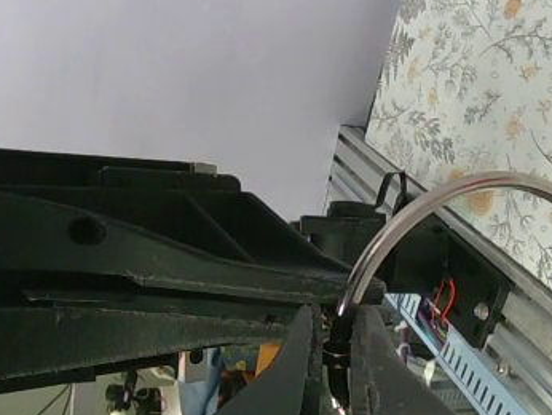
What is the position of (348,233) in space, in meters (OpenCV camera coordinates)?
(0.060, 0.022, 0.513)

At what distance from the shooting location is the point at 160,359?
22.4 cm

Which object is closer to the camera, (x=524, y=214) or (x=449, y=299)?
(x=524, y=214)

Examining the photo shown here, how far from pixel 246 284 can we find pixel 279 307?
11 mm

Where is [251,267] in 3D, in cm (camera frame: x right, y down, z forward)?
(-0.6, 1.6, 16.5)

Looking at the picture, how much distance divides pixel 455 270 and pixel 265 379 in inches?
19.23

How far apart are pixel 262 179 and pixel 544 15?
45.2cm

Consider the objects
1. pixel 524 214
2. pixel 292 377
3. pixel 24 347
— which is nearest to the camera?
pixel 292 377

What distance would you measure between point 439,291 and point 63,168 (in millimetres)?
434

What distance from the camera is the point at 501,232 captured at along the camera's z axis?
513 millimetres

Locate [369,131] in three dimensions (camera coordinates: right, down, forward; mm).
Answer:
(116, -93, 770)

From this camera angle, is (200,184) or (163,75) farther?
(163,75)

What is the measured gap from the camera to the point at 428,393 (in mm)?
88

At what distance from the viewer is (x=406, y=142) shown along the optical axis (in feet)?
2.229

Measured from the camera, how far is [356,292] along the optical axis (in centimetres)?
15.2

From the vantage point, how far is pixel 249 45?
77.6cm

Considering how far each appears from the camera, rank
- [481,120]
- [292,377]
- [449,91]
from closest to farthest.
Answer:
[292,377] → [481,120] → [449,91]

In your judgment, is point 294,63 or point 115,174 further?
point 294,63

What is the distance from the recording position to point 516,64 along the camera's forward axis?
20.27 inches

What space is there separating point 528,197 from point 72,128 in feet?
1.734

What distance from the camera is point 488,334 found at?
1.683ft

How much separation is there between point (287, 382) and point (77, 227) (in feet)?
0.323

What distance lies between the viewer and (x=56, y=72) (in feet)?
2.416
